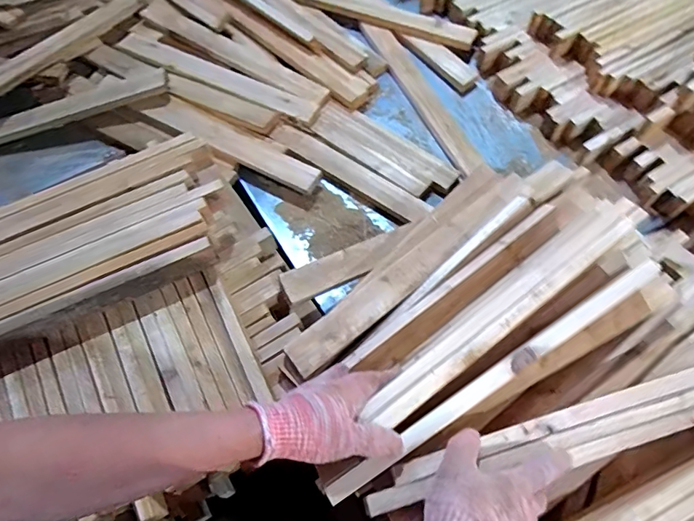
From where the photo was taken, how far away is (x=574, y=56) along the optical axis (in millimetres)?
936

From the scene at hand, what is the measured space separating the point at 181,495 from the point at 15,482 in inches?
11.48

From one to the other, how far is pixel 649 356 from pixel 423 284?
0.983 feet

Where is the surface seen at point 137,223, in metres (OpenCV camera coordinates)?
(-0.288, -0.052, 0.639)

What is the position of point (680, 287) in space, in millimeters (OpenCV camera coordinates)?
(464, 38, 645)

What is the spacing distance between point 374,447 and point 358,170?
54.6 centimetres

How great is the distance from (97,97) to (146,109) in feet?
0.351

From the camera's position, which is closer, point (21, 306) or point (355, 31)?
point (21, 306)

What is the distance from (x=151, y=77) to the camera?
0.927 metres

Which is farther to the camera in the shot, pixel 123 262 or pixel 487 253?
pixel 487 253

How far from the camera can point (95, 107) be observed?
3.048 ft

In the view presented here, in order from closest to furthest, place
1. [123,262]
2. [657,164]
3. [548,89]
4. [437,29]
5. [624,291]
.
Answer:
[624,291]
[123,262]
[657,164]
[548,89]
[437,29]

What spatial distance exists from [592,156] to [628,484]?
58.1cm

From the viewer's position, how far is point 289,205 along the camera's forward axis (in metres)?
0.860

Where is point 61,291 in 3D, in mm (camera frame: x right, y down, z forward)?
(-366, 40, 595)

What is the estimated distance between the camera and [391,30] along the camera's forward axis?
1059 mm

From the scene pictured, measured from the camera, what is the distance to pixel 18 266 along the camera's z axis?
2.023ft

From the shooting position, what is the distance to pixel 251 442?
0.422m

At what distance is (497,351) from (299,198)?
0.459 meters

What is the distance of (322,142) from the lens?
35.54 inches

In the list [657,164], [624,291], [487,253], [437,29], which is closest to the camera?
[624,291]

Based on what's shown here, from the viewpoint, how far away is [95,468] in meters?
0.359

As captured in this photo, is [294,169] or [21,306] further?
[294,169]
